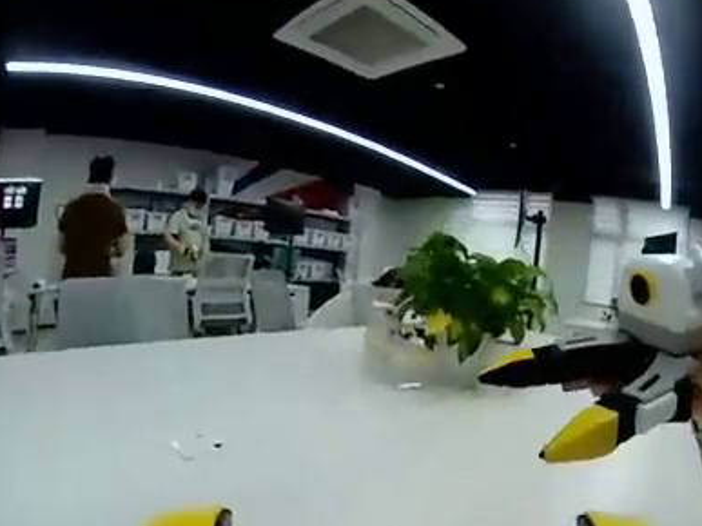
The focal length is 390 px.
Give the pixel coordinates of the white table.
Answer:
[53, 450]

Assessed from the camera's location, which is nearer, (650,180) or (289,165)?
(650,180)

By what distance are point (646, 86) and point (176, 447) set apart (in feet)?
11.339

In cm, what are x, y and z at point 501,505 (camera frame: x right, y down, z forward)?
(16.1, 26.2, 33.4)

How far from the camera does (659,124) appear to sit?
2314mm

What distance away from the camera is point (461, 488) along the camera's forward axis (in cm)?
37.3

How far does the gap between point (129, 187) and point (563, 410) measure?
210.94 inches

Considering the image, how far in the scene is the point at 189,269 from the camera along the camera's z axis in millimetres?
3855

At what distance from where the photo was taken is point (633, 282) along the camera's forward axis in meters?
0.221

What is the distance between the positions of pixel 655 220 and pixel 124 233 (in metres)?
6.091

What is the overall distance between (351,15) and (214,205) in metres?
3.989

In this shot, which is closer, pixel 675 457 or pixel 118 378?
pixel 675 457

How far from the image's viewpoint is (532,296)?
75.6cm

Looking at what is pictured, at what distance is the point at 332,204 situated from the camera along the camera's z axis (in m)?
6.584

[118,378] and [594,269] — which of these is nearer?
[118,378]

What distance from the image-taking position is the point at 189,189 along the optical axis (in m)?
5.221

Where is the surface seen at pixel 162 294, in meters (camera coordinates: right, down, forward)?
(-0.620, 0.076, 1.148)

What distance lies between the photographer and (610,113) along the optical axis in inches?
109.83
